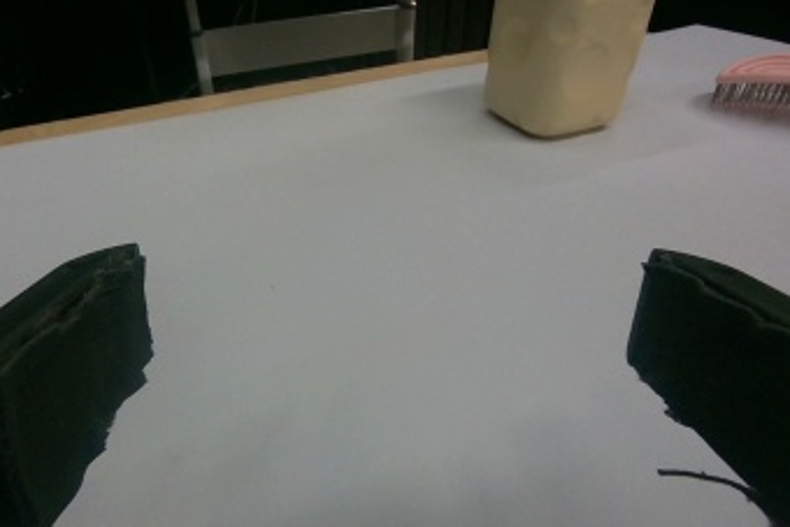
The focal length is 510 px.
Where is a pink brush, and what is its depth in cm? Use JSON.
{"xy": [784, 80], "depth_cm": 37.6}
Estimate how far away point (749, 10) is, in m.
0.880
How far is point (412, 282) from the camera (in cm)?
24.6
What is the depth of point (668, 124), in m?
0.388
